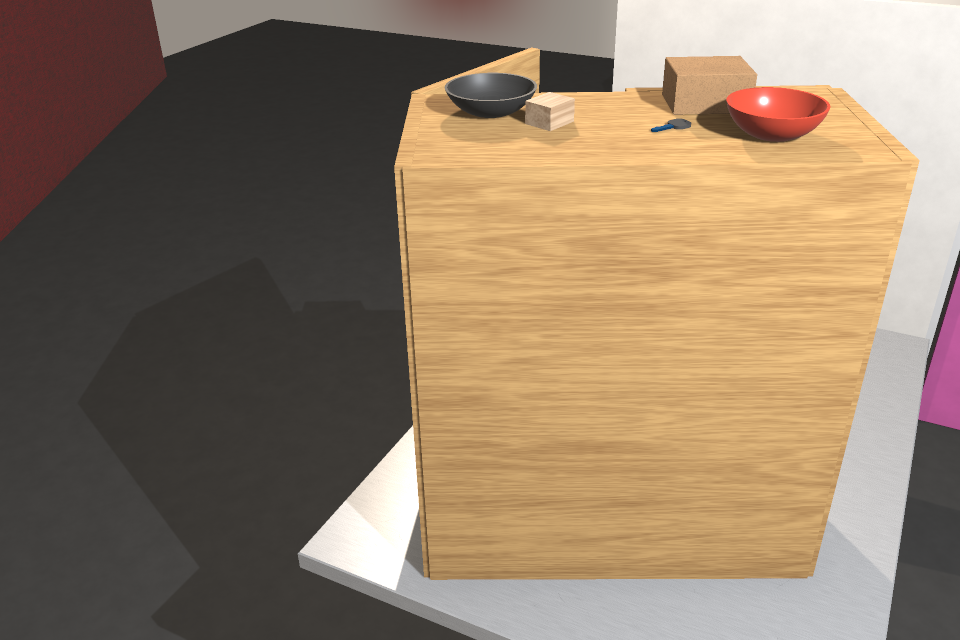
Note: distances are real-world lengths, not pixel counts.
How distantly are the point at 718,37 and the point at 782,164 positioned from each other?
108.0cm

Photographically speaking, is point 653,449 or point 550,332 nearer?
point 550,332

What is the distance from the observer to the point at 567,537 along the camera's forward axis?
111.3 centimetres

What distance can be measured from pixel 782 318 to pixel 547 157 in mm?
305

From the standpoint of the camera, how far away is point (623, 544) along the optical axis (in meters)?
1.118

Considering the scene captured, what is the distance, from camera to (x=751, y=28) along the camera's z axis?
1784mm

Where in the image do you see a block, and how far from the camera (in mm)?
(549, 111), 925 mm

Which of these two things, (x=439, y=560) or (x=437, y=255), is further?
(x=439, y=560)

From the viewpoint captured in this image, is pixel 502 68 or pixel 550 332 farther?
pixel 502 68

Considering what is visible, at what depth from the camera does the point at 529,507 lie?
108.7cm

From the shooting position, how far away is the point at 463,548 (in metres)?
1.125

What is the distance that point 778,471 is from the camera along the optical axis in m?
1.052

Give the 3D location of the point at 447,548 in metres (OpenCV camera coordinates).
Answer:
(-0.041, 0.288, 1.126)

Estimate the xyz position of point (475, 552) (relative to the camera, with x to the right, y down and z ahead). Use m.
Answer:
(-0.006, 0.294, 1.129)

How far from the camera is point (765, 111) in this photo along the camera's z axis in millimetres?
942

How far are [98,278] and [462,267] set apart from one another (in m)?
3.064

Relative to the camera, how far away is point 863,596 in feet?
3.676

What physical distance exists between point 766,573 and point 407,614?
119.1 cm
